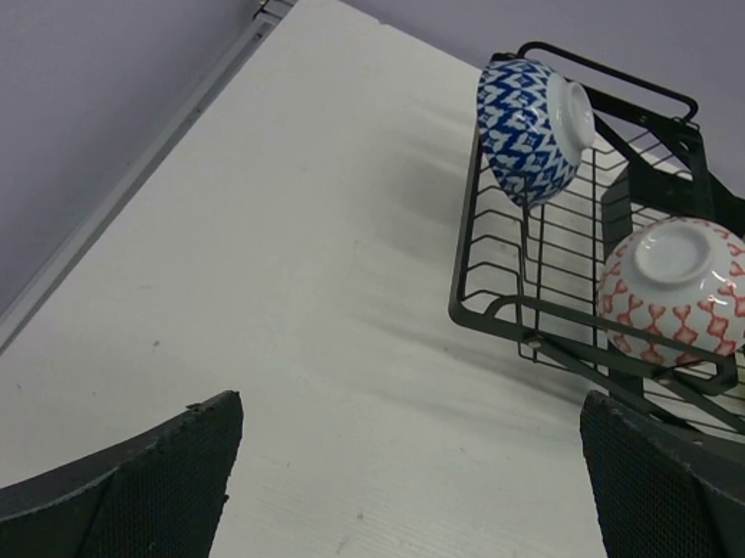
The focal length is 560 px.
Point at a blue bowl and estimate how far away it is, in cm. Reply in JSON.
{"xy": [536, 119], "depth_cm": 38.9}
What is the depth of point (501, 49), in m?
0.632
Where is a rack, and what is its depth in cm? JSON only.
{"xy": [658, 182], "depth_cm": 54.8}
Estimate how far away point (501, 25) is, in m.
0.609
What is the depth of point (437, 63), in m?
0.632
